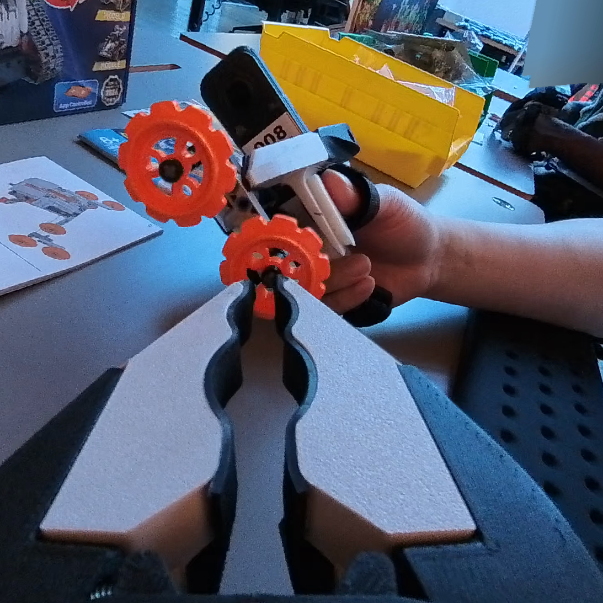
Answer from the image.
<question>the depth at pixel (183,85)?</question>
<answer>About 622 mm</answer>
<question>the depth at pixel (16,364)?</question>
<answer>About 199 mm</answer>
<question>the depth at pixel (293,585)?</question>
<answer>About 168 mm</answer>
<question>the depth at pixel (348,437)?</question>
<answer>About 79 mm</answer>
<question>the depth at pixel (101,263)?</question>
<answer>About 276 mm</answer>
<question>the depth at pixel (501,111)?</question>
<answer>About 1452 mm</answer>
